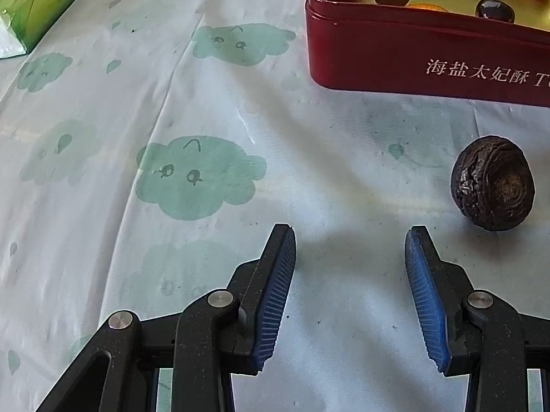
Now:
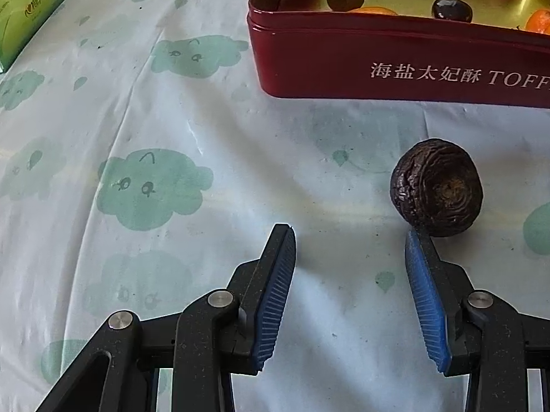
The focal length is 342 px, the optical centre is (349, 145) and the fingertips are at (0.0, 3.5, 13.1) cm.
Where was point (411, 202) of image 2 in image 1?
[474, 195]
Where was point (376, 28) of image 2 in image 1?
[437, 25]
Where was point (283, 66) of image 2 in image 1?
[339, 57]
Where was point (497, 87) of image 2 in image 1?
[541, 89]
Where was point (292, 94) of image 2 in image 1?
[345, 86]
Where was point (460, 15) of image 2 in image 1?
[503, 16]
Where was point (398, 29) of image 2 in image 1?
[453, 27]
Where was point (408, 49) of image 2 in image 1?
[459, 47]
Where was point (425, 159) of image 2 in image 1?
[488, 154]
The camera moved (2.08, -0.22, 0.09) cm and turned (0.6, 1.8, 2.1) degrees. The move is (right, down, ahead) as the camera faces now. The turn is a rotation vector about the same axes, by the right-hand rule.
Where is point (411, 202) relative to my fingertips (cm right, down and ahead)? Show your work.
Match in image 1: (474, 195)
Lens distortion: too large to triangulate
Depth ~ 12.1 cm
Right of the camera = (x - centre x) * depth / focal length = (411 - 349) * 12.1 / 342 = 2.2 cm
Down from the camera = (y - centre y) * depth / focal length = (202 - 145) * 12.1 / 342 = 2.0 cm
From the fingertips = (right, down, depth) - fingertips = (2.2, 2.0, 12.1) - (0.0, 3.5, 13.1) = (2.2, -1.5, -1.0) cm
If I closed now, would that point be between the fingertips? maybe
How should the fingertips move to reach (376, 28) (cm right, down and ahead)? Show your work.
Match in image 1: (437, 25)
Lens distortion: too large to triangulate
Depth ~ 14.3 cm
Right of the camera ~ 1.2 cm
Down from the camera ~ -5.1 cm
From the fingertips = (right, down, depth) - fingertips = (1.2, -5.1, 14.3) - (0.0, 3.5, 13.1) = (1.2, -8.6, 1.2) cm
If I closed now, would that point be between the fingertips? no
